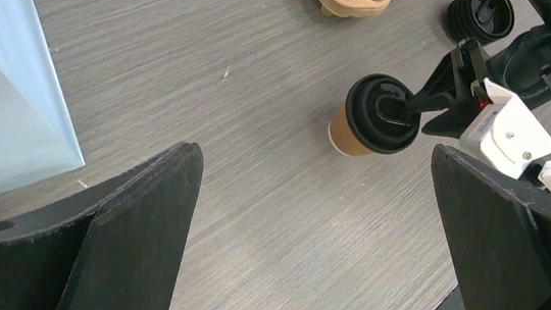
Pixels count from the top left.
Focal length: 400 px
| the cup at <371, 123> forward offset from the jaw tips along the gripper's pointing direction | 6 inches. |
